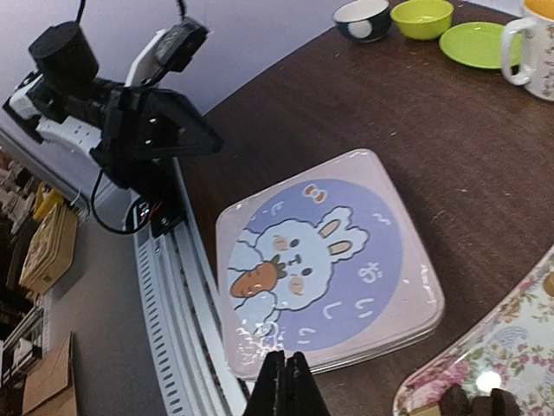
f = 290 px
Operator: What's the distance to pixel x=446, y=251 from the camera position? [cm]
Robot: Approximately 24.5 centimetres
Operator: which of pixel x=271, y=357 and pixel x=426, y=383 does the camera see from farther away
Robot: Pixel x=426, y=383
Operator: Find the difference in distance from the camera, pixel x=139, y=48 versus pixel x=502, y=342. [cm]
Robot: Approximately 32.7 centimetres
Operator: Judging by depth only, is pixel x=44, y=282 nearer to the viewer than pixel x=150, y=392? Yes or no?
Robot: No
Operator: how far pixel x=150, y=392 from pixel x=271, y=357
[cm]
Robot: Approximately 32.2 centimetres
